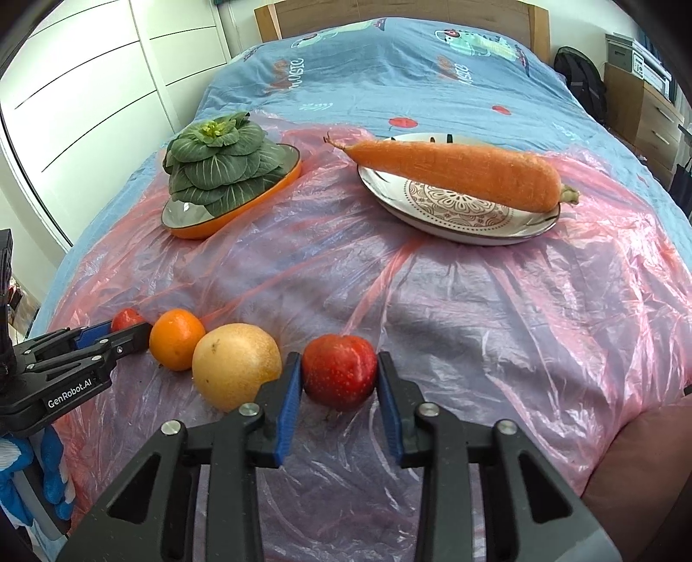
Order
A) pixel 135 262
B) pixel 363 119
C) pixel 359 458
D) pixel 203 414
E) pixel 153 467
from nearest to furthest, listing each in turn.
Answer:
pixel 153 467 < pixel 359 458 < pixel 203 414 < pixel 135 262 < pixel 363 119

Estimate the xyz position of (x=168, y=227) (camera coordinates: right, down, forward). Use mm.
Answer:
(-170, -62, 222)

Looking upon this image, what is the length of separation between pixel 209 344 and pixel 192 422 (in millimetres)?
54

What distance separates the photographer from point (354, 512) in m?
0.086

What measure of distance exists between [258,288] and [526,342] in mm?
162

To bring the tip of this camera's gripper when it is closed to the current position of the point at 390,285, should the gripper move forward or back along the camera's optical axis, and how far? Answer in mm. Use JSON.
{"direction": "forward", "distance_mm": 23}

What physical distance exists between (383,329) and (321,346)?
4.2 centimetres

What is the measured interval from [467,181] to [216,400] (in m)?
0.221

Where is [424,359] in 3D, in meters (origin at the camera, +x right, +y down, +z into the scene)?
(0.042, 0.034, 0.122)

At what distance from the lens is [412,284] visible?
0.492ft

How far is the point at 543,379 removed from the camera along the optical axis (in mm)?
96

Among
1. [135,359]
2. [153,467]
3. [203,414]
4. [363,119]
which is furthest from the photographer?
[363,119]

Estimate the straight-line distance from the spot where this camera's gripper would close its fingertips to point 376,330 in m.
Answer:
0.025

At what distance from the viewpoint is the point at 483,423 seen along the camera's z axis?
0.312ft

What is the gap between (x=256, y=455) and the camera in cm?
6.3

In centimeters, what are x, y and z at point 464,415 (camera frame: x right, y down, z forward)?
(5.6, 5.6, 10.0)

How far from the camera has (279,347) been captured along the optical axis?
0.144m

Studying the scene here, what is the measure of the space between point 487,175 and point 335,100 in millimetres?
422

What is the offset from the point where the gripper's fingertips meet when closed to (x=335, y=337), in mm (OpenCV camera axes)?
(-2, -16, -19)

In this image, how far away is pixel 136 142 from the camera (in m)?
0.714

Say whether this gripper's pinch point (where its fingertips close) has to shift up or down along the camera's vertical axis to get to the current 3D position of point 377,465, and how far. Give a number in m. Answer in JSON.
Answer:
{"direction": "down", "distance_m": 0.041}

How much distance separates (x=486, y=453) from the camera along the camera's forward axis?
0.060m

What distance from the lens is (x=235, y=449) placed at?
59 millimetres

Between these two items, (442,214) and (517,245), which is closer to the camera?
(517,245)

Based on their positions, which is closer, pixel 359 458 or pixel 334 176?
pixel 359 458

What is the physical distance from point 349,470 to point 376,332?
7.1cm
